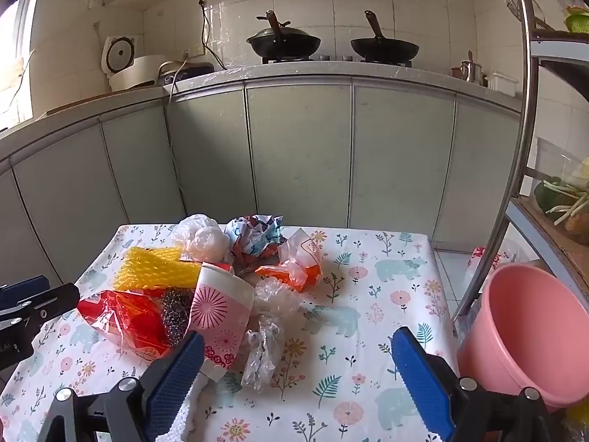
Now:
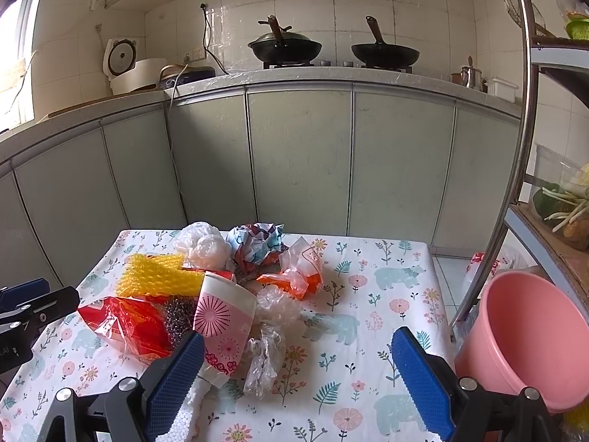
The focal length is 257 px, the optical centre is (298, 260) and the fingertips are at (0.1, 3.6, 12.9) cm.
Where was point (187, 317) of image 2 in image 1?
[184, 309]
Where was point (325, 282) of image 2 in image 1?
[325, 274]
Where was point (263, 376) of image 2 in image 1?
[261, 369]
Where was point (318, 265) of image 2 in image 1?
[318, 256]
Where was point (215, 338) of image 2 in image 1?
[212, 330]
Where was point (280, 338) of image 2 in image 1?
[279, 330]
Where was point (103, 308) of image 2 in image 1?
[100, 302]
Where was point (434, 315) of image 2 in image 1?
[435, 307]
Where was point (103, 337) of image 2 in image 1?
[100, 331]
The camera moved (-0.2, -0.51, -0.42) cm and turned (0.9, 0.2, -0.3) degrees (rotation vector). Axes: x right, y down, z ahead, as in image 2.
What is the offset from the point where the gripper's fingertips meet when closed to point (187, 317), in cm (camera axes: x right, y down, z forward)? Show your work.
Match in image 1: (184, 309)
Lens distortion: small
Corrected for the turn = (184, 309) rotated by (-0.9, -0.2, 0.3) degrees = (182, 313)
Parallax in x = 182 - 187 = -5 px, too small to triangulate
Depth ≈ 20.6 cm
Right of the camera ≈ -9.7 cm
Down from the camera ≈ 5.0 cm
From the fingertips = (right, down, depth) - fingertips = (-9.7, 5.0, 20.6) - (0.1, 3.6, 12.9) = (-9.8, 1.4, 7.7) cm
Between the fingers? no
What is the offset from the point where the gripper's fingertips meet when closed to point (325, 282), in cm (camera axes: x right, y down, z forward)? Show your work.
Match in image 1: (325, 274)
Lens distortion: small
Corrected for the turn = (325, 274) rotated by (-0.9, -0.2, 0.3) degrees = (324, 278)
Parallax in y = 278 - 282 = -4 px, too small to triangulate
Depth ≈ 30.9 cm
Right of the camera = (x - centre x) * depth / focal length = (325 - 298) * 30.9 / 257 = 3.2 cm
Down from the camera = (y - centre y) * depth / focal length = (282 - 260) * 30.9 / 257 = 2.6 cm
From the fingertips = (right, down, depth) - fingertips = (3.2, 2.6, 30.9) - (0.1, 3.6, 12.9) = (3.1, -1.0, 18.0) cm
Between the fingers? no
